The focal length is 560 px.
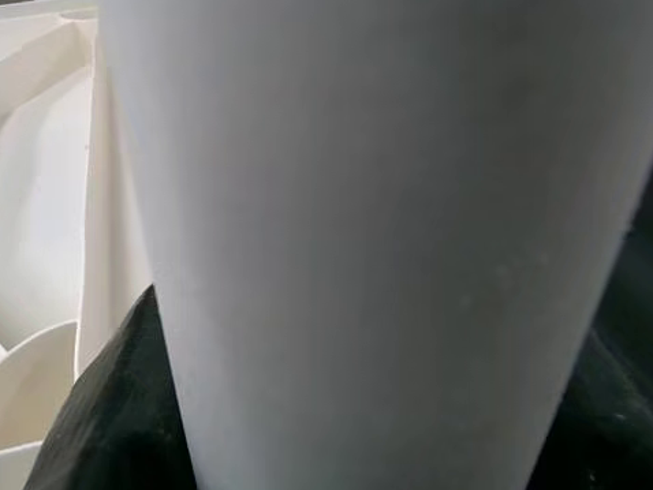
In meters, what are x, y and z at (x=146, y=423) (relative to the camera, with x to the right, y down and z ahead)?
(-0.019, 0.019, 0.057)

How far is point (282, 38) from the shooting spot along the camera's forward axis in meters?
0.043

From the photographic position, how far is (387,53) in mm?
43

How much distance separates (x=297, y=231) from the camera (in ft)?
0.167

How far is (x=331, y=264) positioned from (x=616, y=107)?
0.028 metres

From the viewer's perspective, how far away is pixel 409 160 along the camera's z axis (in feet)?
0.155

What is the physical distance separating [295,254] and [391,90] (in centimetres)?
1.7

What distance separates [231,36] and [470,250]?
2.8 cm

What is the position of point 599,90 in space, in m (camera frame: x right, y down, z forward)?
(0.023, -0.013, 0.047)

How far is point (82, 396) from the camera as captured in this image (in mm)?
62

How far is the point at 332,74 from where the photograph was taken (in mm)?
44

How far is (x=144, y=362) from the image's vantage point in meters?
0.063

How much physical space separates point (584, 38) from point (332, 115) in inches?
0.81

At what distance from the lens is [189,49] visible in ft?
0.151

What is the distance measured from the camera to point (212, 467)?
0.059m

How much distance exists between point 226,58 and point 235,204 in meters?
0.013

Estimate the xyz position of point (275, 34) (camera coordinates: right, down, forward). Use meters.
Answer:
(-0.004, -0.017, 0.043)
